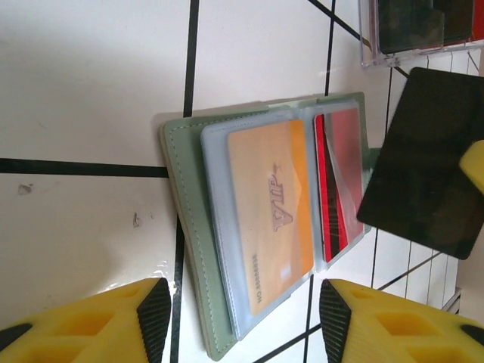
- If the black card near (423, 159) should be pushed away from the red card near (344, 181), do the fingers go on its left or right side in the camera image?
= left
- In this photo, which way should my eyes move to go from the red card near (344, 181) to the black card near (423, 159), left or right?
= right
